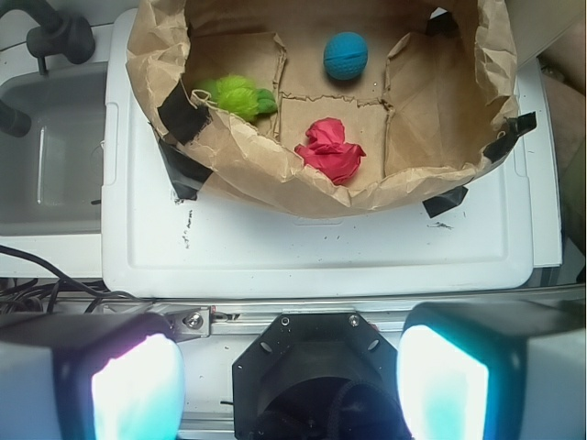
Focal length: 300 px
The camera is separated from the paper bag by 6.9 inches.
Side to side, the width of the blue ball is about 1.5 inches.
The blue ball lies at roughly 10.3 inches from the camera.
